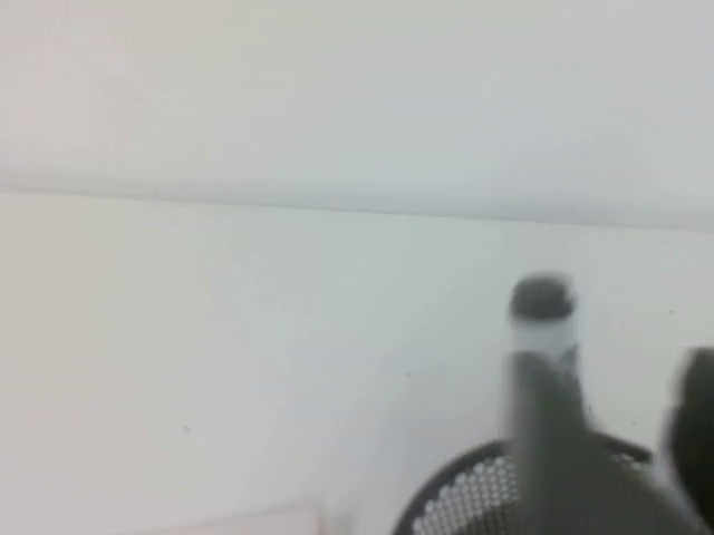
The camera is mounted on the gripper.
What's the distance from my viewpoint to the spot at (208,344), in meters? 0.47 m.
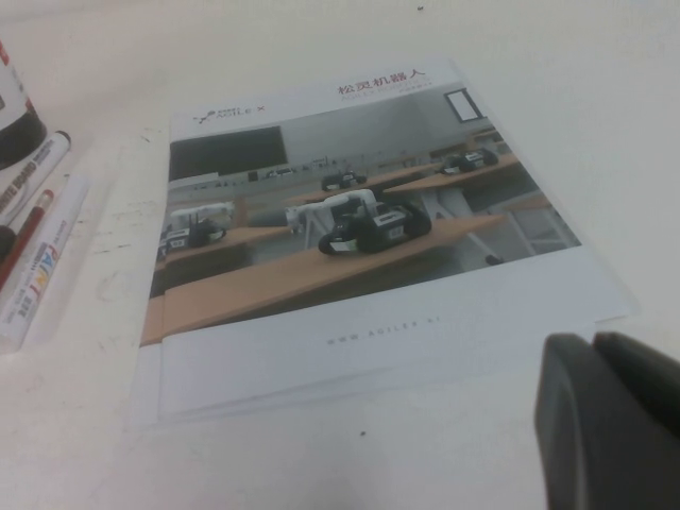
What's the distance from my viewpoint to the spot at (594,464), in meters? 0.07 m.
